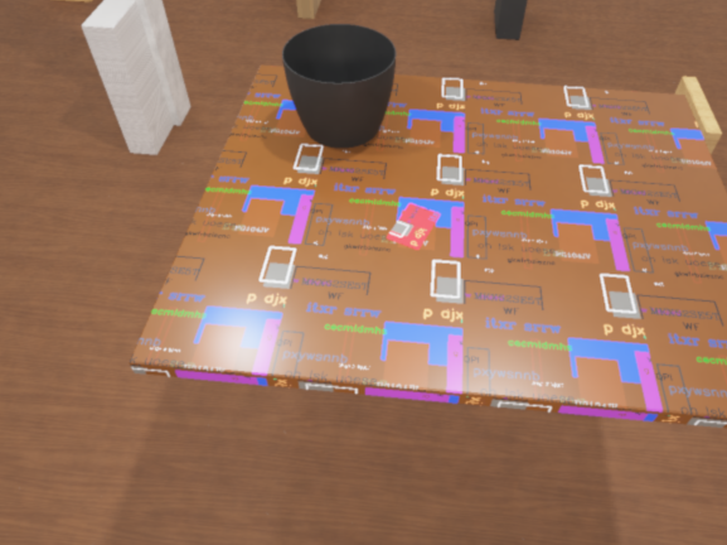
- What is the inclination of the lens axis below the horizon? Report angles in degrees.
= 51
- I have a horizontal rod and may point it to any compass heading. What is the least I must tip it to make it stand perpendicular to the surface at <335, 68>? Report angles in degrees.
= 11
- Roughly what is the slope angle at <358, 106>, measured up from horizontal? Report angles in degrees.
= 84
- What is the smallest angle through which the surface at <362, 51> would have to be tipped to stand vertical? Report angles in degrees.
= 6
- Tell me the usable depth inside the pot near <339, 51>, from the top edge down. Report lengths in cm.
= 14
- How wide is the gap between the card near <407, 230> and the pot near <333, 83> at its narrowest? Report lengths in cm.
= 16
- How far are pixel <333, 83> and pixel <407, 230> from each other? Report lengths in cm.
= 25
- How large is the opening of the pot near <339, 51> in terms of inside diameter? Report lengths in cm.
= 18
